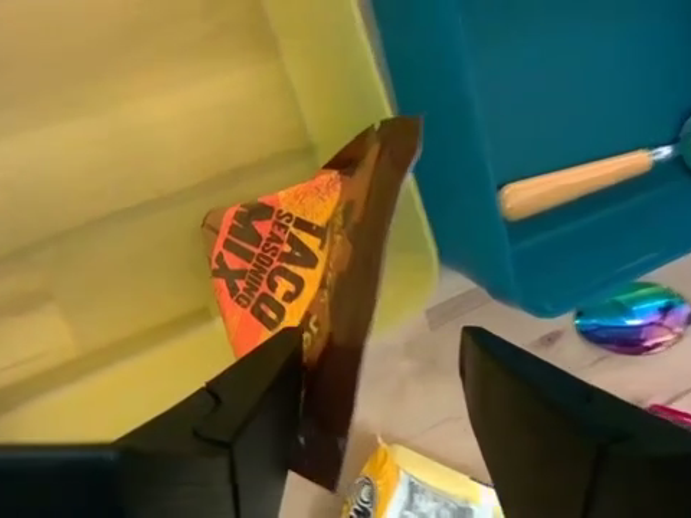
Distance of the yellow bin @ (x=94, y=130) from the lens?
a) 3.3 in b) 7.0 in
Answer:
b
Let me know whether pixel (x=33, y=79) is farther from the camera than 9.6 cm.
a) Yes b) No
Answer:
a
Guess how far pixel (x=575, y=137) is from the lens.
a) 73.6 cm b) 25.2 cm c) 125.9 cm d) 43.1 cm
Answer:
b
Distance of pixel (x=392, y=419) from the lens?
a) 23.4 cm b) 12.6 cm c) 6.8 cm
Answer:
a
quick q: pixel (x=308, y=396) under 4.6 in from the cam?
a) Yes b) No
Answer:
a
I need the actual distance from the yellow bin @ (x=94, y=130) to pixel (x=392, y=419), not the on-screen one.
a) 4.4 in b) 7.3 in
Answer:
b
